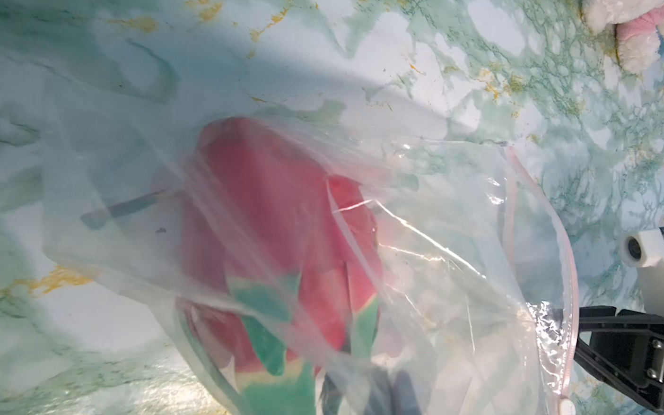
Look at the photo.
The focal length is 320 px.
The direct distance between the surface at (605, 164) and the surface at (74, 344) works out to 0.56 m.
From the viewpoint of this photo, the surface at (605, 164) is 0.39 m away.
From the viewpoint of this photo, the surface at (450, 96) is 0.27 m away.
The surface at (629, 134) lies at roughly 0.42 m from the camera.
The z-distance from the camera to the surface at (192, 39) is 0.19 m.
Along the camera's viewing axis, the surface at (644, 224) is 0.46 m out.
